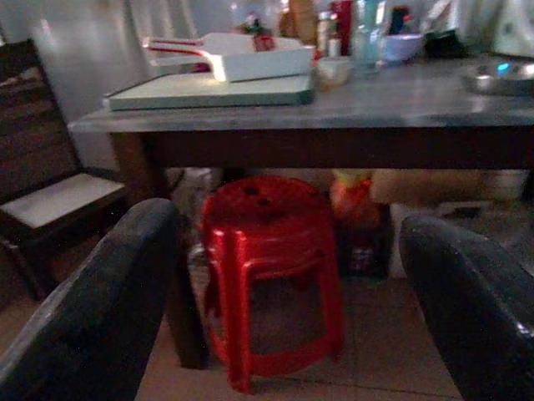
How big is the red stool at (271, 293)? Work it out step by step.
True size ≈ 51.7 cm
Opposite edges: (257, 177), (281, 373)
Apparent size = √((281 − 257)² + (373 − 177)²) = 197 px
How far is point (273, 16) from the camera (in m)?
0.973
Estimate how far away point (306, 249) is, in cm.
75.1
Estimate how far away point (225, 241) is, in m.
0.726
